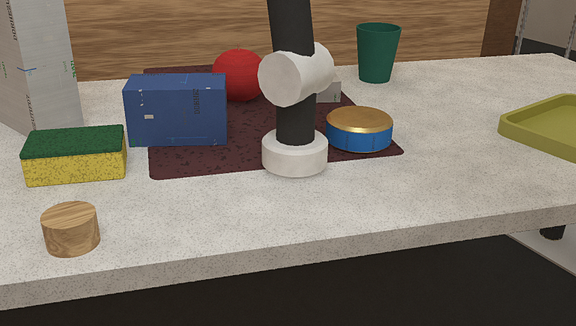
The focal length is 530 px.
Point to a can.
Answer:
[358, 130]

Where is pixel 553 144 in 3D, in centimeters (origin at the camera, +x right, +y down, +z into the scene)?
(33.0, -2.3, 66.2)

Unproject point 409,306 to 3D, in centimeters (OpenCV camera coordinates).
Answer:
(31.1, 36.9, 136.9)

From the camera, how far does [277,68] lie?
554 millimetres

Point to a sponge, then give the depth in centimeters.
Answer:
(74, 155), 56.9 centimeters

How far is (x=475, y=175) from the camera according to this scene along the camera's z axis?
0.616 meters

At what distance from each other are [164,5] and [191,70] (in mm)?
244

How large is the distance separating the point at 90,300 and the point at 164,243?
3.304 feet

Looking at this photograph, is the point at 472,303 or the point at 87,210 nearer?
the point at 87,210

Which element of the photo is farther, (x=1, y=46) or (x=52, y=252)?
(x=1, y=46)

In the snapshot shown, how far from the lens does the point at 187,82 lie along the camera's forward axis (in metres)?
0.661

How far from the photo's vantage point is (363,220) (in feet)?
1.728

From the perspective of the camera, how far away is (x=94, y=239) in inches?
18.74

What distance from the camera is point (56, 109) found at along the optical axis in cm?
66.9

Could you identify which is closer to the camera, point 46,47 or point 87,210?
point 87,210

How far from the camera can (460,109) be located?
0.808 meters

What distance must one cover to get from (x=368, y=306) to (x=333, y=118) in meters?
0.829

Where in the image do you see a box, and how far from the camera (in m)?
[176,109], 0.649 m

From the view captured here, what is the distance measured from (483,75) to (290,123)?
0.526m

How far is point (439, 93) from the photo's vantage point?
870mm

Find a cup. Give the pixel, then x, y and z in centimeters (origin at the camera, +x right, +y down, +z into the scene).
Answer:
(376, 50), at (14.6, -18.5, 87.6)
